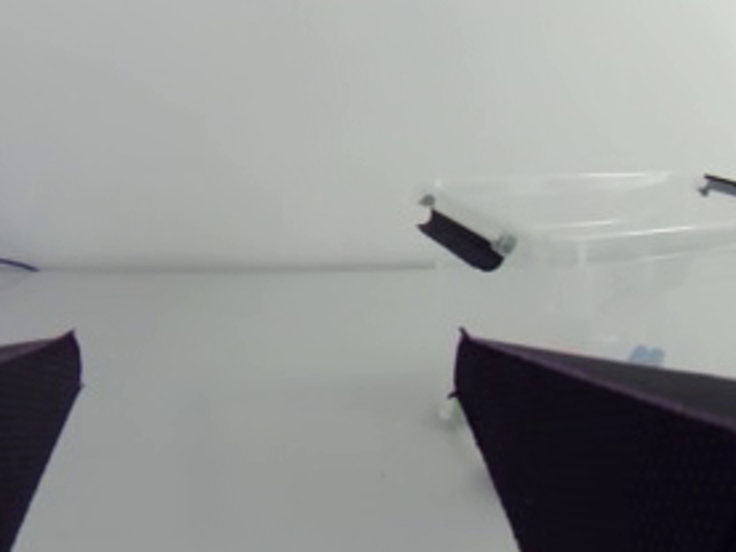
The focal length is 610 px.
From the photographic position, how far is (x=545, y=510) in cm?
8.2

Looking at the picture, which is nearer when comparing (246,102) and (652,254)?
(652,254)

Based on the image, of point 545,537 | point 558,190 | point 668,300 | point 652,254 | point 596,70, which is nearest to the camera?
point 545,537

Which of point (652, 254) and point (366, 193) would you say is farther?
point (366, 193)

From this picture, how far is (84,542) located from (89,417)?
0.482ft

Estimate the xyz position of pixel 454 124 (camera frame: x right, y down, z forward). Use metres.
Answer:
(0.120, -0.200, 0.790)

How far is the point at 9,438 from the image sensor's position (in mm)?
74

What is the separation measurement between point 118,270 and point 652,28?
855 mm

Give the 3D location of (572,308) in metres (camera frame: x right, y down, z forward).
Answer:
(0.110, 0.019, 0.314)

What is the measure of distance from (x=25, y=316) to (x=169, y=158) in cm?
28.0

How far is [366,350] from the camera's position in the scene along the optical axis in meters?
0.580

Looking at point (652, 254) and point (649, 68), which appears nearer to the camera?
point (652, 254)

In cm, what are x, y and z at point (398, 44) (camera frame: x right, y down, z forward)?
(4.6, -29.8, 74.4)

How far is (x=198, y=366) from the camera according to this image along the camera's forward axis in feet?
1.742

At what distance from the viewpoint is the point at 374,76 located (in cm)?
75.3

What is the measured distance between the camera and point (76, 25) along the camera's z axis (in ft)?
2.191

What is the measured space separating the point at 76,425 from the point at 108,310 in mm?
246

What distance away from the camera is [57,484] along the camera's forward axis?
34.6 cm

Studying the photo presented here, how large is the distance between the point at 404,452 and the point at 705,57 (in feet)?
2.622

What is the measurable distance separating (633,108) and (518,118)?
19.6 cm

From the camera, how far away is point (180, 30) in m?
0.694

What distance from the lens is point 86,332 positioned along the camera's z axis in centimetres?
58.0

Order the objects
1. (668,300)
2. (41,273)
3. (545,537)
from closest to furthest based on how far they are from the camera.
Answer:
(545,537)
(668,300)
(41,273)
